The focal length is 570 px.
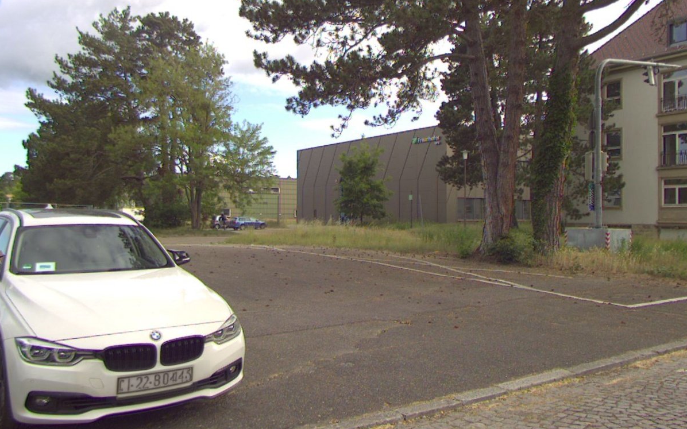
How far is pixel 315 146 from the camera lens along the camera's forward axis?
242 ft

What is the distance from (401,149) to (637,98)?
2401cm

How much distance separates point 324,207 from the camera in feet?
236

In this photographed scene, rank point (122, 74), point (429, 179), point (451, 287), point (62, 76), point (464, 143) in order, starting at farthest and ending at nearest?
1. point (429, 179)
2. point (122, 74)
3. point (62, 76)
4. point (464, 143)
5. point (451, 287)

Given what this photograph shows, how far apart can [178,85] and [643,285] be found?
1373 inches

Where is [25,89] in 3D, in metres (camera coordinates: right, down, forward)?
(-25.47, -9.59, 42.98)

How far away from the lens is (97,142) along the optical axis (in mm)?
43453

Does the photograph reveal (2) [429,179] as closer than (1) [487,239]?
No

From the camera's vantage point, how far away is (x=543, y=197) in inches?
659

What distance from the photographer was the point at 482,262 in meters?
15.5

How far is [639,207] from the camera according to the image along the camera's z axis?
41.6 m

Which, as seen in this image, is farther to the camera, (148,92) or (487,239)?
(148,92)

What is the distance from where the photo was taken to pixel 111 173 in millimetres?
43527

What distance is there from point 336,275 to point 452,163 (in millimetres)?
32256

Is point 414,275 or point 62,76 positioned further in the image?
point 62,76

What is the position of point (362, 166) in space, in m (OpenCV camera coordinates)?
(1.46, -3.85, 46.94)

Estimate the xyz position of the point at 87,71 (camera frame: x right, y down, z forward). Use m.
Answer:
(-21.95, -11.76, 46.38)

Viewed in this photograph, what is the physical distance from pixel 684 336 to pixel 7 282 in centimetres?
785

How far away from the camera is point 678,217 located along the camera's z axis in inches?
1556

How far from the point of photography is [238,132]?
141 feet

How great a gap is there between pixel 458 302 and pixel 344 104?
18.7 ft

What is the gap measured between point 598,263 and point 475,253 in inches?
133

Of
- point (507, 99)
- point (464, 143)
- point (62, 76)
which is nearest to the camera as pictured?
point (507, 99)
